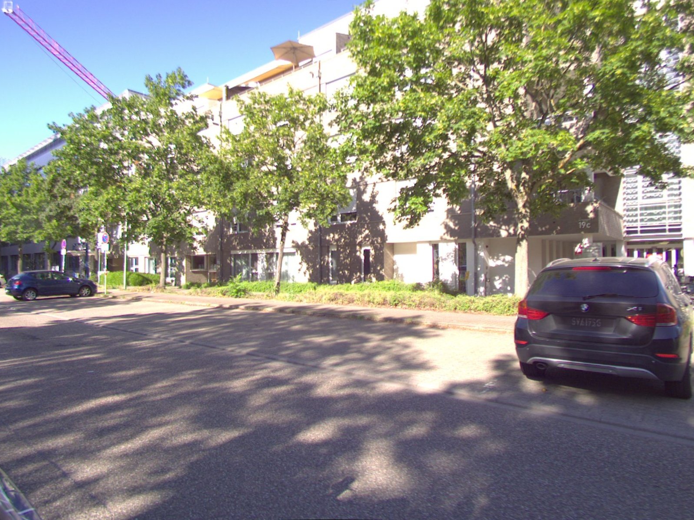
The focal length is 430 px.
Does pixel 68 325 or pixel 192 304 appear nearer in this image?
pixel 68 325

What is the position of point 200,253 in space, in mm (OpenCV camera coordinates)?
(-10433, -480, 30573)

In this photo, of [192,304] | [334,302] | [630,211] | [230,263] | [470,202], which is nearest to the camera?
[334,302]

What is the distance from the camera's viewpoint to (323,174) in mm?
16411

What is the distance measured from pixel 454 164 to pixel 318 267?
38.3 feet

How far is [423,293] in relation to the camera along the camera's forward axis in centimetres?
1323

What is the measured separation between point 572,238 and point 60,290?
24.4 metres

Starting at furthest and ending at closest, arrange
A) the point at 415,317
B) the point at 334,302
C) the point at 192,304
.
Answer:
the point at 192,304
the point at 334,302
the point at 415,317

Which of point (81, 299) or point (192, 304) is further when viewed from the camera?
point (81, 299)

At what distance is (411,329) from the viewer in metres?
9.97

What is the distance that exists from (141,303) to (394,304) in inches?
456

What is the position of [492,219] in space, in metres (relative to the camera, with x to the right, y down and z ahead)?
(5.80, -1.57, 17.46)

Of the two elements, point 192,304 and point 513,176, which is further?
point 192,304

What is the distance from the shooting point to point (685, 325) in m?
4.50

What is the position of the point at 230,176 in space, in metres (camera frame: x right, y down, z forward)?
(-4.72, -3.28, 17.36)

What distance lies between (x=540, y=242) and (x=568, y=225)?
118 inches

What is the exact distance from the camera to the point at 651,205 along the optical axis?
19.2 meters

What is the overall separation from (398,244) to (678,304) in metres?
16.8

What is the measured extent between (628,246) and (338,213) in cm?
1406

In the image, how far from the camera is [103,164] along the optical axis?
20.9m

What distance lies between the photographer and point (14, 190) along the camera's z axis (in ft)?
124

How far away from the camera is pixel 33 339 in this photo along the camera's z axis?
9.45m

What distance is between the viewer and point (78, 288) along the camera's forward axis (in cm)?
2219
